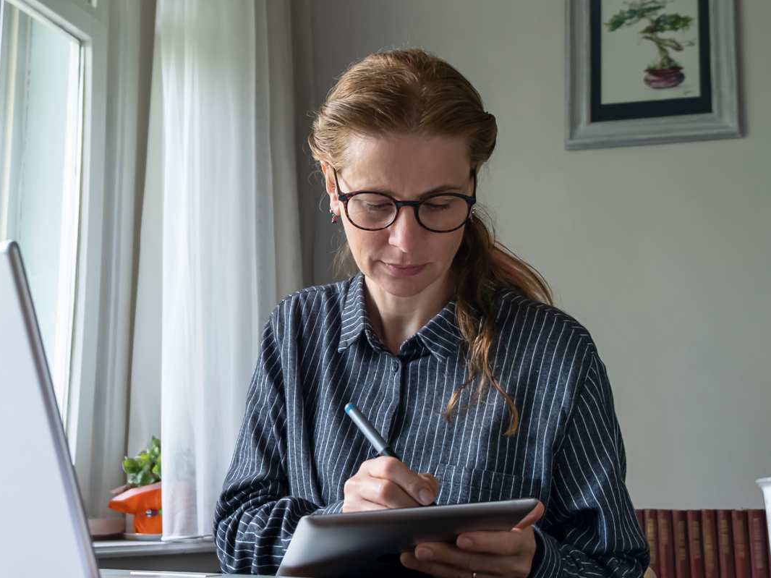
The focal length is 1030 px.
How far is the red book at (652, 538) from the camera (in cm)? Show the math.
Edge pixels: (647, 509), (663, 577)
True size ≈ 15.8 cm
Size in the image = √((663 − 647)² + (577 − 509)²) = 70 px
Depth = focal length × true size ÷ size in the image = 1030 × 15.8 ÷ 70 = 232.5 cm
